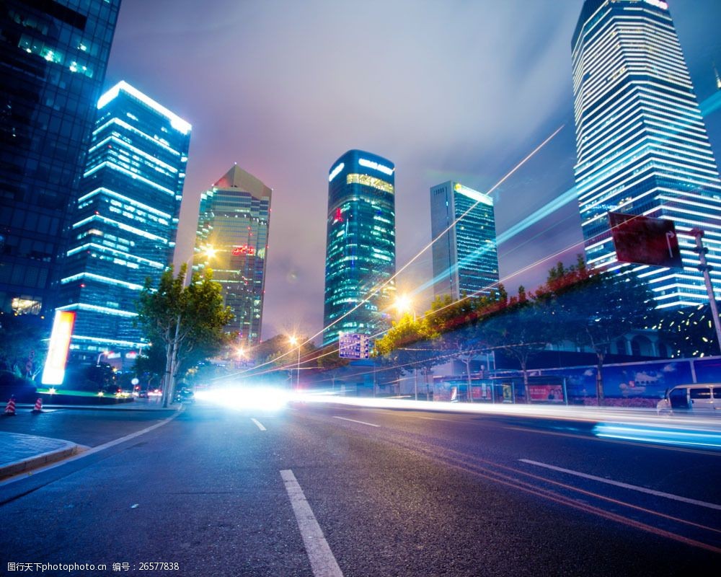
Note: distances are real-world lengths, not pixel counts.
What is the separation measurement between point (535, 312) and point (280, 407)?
81.1 feet

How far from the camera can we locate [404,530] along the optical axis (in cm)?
334

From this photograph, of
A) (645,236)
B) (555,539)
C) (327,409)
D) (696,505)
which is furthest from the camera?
(327,409)

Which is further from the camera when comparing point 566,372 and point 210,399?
point 210,399

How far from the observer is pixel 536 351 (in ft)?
116

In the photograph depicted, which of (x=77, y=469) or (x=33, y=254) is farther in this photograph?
(x=33, y=254)

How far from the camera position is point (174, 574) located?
2492 mm

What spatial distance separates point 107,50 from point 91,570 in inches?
4251

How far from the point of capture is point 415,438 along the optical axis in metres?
9.45

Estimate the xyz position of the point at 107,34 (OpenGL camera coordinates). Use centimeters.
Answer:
(-5668, 5684, -7862)

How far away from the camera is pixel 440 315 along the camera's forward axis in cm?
4234

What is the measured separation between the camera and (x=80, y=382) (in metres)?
34.4

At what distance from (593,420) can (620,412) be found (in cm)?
123

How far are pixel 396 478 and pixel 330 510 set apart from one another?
171cm

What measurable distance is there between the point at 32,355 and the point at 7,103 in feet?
176

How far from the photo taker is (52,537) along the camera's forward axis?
3.08m

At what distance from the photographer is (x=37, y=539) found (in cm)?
304

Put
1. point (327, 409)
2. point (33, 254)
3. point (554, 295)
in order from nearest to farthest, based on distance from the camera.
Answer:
point (327, 409), point (554, 295), point (33, 254)

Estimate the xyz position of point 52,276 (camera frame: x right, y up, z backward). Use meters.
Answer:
(-52.06, 2.01, -59.38)

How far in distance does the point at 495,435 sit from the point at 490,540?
777 centimetres

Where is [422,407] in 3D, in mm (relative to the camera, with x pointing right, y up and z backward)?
(5373, -10400, -30641)

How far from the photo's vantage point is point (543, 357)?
133 ft

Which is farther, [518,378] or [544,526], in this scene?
[518,378]
